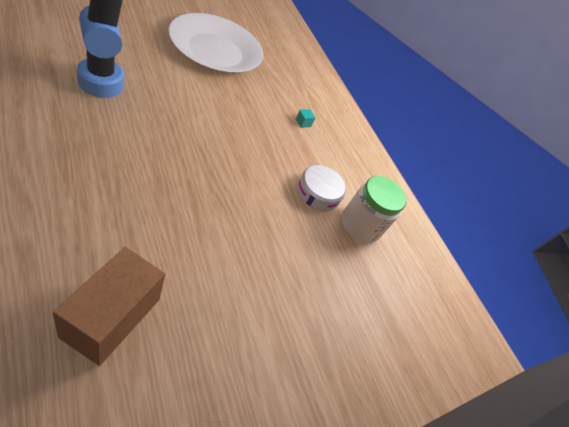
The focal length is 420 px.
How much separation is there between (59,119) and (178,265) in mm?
309

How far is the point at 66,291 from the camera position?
1.742 feet

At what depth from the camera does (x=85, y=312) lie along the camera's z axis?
0.451 meters

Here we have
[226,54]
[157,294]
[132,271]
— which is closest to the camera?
[132,271]

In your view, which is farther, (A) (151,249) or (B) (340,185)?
(B) (340,185)

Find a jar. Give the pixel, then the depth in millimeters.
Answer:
[373, 208], 667 millimeters

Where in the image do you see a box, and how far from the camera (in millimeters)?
(108, 305), 462 millimeters

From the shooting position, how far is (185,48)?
872 millimetres

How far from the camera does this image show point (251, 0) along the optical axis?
110.4cm

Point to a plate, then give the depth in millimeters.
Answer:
(216,42), 934 millimeters

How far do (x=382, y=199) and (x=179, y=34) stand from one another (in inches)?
22.07

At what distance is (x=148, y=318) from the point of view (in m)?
0.541

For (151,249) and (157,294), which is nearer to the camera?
(157,294)

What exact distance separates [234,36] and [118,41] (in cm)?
35.7

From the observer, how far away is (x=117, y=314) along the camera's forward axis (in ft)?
1.506

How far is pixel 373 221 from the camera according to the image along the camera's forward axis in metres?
0.680

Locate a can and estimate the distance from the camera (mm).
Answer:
(321,187), 729 mm

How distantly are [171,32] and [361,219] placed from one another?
548mm

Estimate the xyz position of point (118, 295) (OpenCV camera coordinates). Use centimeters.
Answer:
(-18.0, 8.9, 47.1)

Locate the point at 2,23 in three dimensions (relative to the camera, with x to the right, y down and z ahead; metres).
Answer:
(-0.487, -0.331, 0.765)

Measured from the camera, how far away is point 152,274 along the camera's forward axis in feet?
1.632
